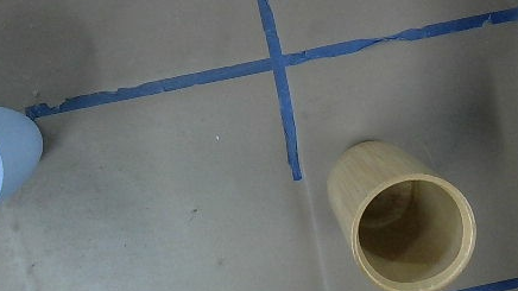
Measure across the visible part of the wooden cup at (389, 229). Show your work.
Physical size: about 7.7 cm
Edges: (362, 269), (431, 171)
Size in the image = sqrt((431 - 362)^2 + (269 - 171)^2) = 120 px
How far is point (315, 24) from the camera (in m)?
0.45
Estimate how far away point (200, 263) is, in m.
0.48
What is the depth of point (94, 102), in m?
0.45
